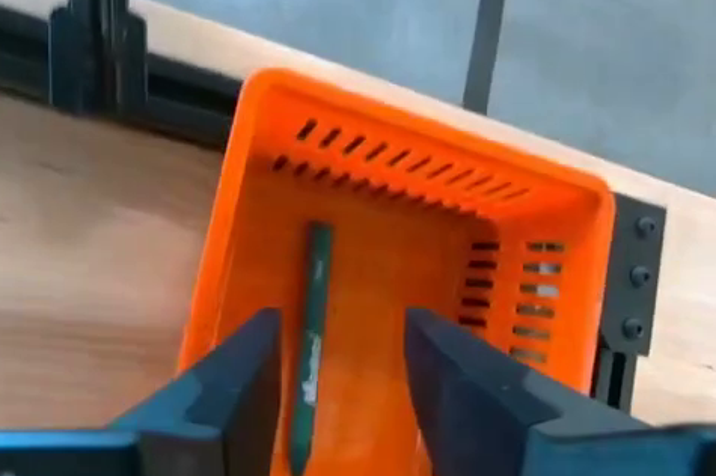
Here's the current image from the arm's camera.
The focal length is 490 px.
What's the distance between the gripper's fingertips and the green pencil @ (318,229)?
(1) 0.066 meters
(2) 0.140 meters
1
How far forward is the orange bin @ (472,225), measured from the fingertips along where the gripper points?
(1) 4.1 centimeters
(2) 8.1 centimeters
2
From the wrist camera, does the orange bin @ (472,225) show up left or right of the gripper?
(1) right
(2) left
1
